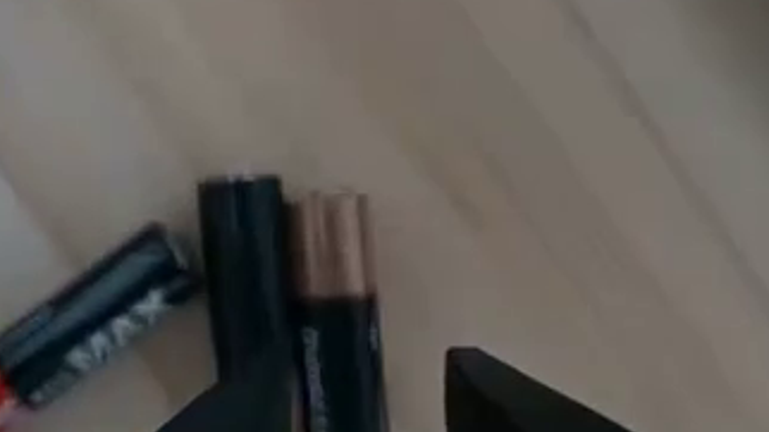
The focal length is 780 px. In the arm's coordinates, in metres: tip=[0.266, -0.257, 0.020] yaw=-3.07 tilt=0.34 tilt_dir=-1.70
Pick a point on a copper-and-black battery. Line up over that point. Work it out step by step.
Copper-and-black battery: at (337, 335)
Going straight down, the gripper lands at: (346, 358)
Gap right in the picture ~ -0.001 m
Gap up in the picture ~ 0.004 m
Picture right, in the arm's axes = (cos(yaw), sin(yaw)) = (cos(-3.07), sin(-3.07)) = (-0.997, -0.072)
Picture up, in the arm's axes = (-sin(yaw), cos(yaw)) = (0.072, -0.997)
Move = gap right * picture right + gap up * picture up = -0.001 * (-0.997, -0.072) + 0.004 * (0.072, -0.997) = (0.001, -0.004) m
New position = tip + move = (0.266, -0.257) + (0.001, -0.004) = (0.267, -0.261) m
Length of the move = sqrt(0.001**2 + (-0.004)**2) = 0.004 m
Lined up already (within 0.02 m)? 0.004 < 0.02, so yes
